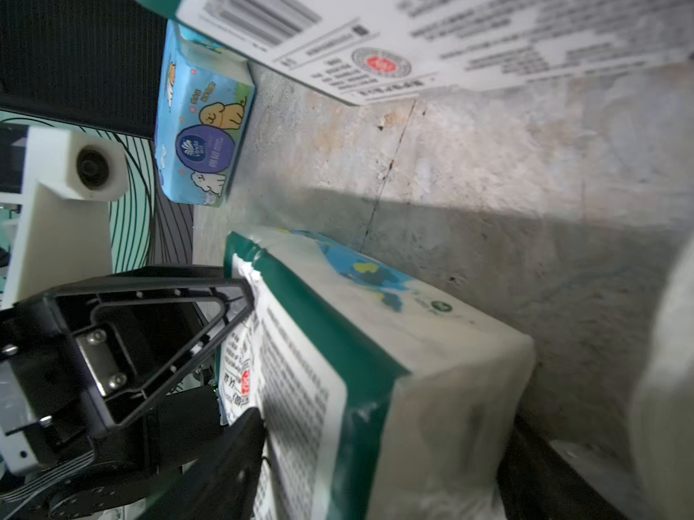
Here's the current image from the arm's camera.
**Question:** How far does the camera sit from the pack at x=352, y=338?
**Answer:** Around 7.4 centimetres

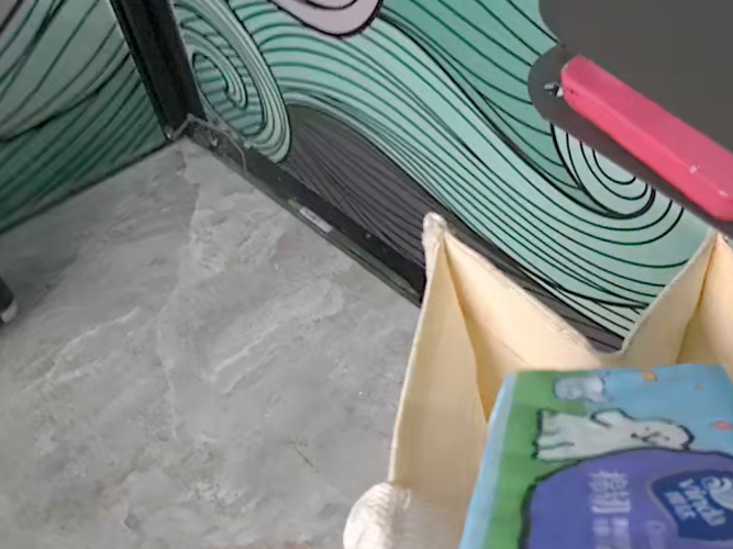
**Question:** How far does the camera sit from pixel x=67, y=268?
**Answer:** Around 65.9 centimetres

